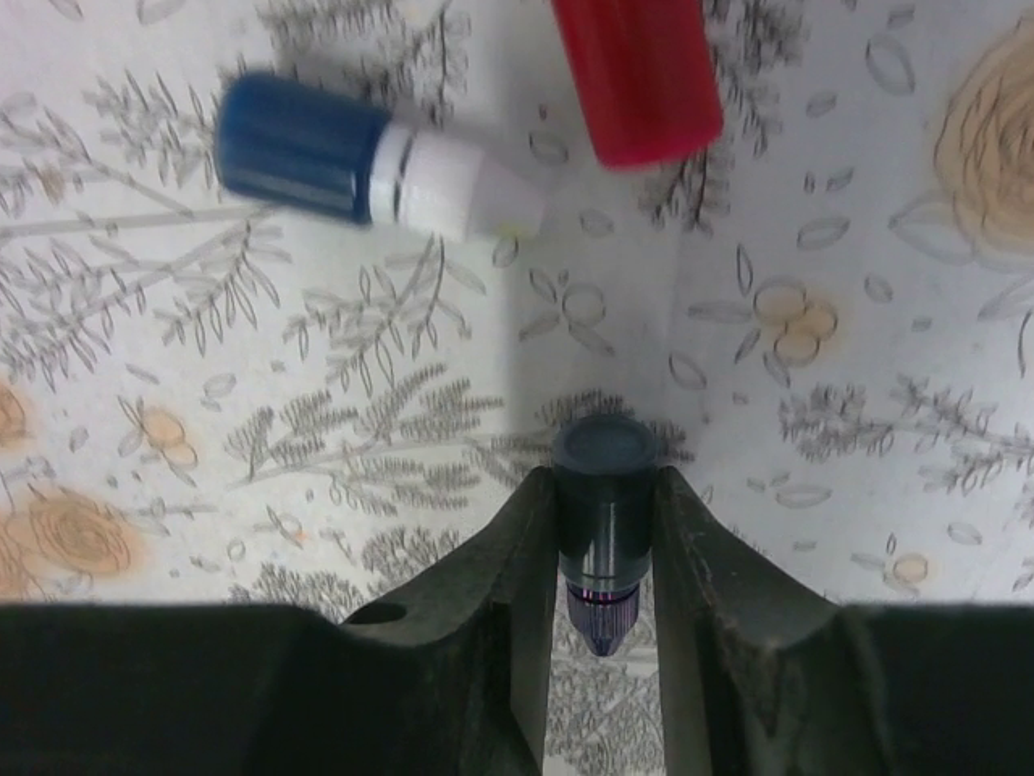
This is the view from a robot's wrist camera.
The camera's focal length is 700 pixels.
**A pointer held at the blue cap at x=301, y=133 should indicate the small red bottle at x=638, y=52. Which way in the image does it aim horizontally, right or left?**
right

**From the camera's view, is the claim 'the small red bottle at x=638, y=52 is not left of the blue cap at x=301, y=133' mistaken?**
no

